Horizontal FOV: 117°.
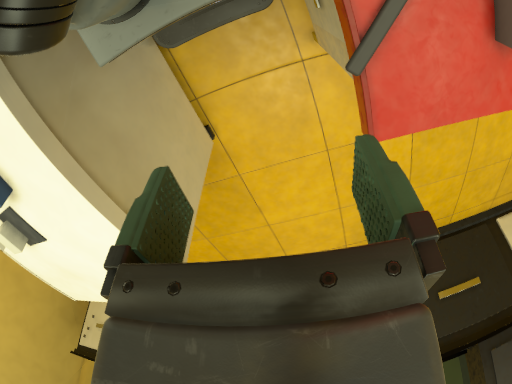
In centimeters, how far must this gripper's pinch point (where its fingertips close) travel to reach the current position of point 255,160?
133.4

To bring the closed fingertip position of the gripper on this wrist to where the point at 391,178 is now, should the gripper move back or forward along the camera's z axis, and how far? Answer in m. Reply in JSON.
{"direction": "back", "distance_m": 0.046}

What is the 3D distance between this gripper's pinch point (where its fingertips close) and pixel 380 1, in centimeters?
36.9

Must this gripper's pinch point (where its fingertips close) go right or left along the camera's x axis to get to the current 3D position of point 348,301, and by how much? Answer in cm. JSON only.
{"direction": "right", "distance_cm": 1.8}

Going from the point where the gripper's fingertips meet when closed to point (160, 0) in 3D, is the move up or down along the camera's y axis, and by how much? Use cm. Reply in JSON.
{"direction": "up", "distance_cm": 26.1}

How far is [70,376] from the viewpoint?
2732mm

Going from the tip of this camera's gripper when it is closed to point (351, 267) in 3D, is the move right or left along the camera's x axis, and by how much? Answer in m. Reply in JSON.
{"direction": "right", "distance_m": 0.021}

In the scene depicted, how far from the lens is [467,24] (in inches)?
10.21

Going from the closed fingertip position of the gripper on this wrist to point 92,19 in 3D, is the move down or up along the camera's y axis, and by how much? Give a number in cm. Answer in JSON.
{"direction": "up", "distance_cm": 19.5}

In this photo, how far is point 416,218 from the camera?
0.229 ft

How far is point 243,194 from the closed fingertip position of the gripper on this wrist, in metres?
1.53

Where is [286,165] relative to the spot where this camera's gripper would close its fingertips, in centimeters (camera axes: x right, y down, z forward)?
(17.8, -15.0, 134.5)

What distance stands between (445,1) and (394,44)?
0.453 ft

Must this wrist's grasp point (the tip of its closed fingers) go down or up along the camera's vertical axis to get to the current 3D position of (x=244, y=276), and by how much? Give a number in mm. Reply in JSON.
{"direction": "down", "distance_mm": 31}

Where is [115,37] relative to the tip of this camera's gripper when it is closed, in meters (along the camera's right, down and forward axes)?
(-0.222, -0.231, 0.161)

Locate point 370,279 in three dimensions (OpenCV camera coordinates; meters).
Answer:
(0.029, 0.022, 0.056)

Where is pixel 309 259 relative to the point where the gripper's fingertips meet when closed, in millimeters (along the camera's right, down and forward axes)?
(10, 26, -67)

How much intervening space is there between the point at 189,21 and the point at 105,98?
0.40 metres

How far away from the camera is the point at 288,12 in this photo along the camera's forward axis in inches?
34.04

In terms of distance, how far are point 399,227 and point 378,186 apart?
19mm
